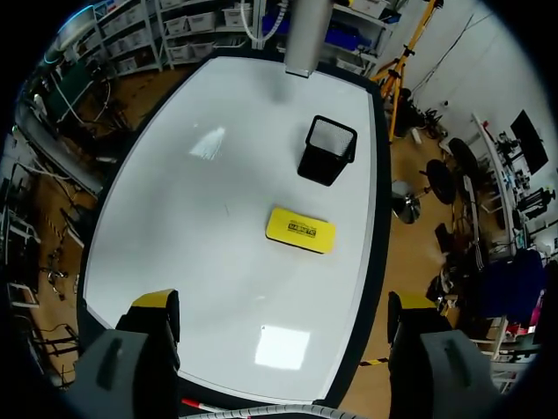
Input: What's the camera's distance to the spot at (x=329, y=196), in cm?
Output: Somewhere near 34.5 centimeters.
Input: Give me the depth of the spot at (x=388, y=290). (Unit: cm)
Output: The spot at (x=388, y=290) sits about 105.2 centimeters away.
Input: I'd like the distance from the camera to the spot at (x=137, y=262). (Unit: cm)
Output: About 26.9 centimeters from the camera.
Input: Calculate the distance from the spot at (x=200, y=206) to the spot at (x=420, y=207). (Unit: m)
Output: Estimated: 1.643 meters.
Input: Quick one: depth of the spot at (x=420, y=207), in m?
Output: Somewhere near 1.254 meters.
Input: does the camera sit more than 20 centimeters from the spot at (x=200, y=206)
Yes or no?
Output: yes
